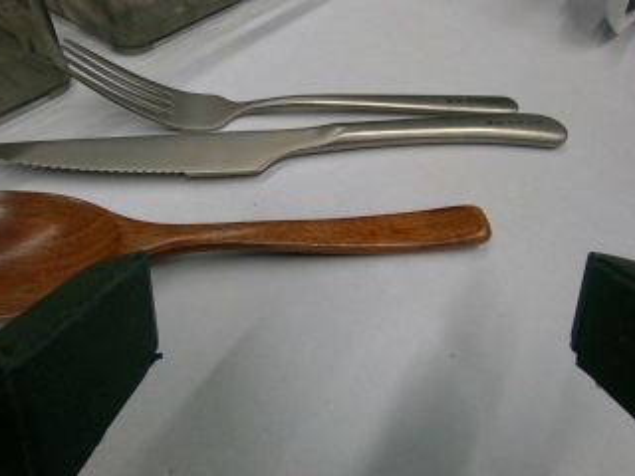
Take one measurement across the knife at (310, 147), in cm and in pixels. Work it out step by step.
True span ≈ 21.0 cm
Edge pixels: (31, 164), (566, 133)
Span in pixels = √((566 - 31)² + (164 - 133)²) = 536 px
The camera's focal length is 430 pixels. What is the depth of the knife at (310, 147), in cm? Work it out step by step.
Distance from the camera = focal length · true span / span in pixels = 430 · 21.0 / 536 = 16.8 cm
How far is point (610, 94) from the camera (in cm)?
22.4
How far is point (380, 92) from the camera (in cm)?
19.9
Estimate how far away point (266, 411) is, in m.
0.11
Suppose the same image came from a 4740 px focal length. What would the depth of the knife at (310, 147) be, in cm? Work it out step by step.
Distance from the camera = focal length · true span / span in pixels = 4740 · 21.0 / 536 = 185.7 cm
